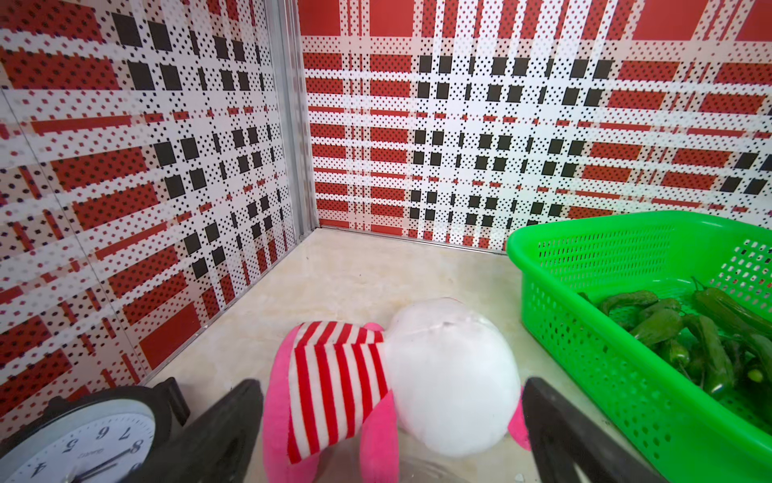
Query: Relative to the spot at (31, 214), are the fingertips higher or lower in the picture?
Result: The fingertips are lower in the picture.
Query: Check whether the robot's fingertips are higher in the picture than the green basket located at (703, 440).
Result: Yes.
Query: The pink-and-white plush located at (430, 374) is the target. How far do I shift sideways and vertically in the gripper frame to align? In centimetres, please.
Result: Go 2.9 centimetres to the right and 7.3 centimetres down.
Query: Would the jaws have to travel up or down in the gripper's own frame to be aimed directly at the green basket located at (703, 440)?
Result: To aim directly at the green basket located at (703, 440), the end effector must shift, in its own frame, down.
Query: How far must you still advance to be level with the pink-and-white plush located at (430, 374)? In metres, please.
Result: Approximately 0.063 metres.
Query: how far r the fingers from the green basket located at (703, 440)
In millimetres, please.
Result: The gap is 214 millimetres.
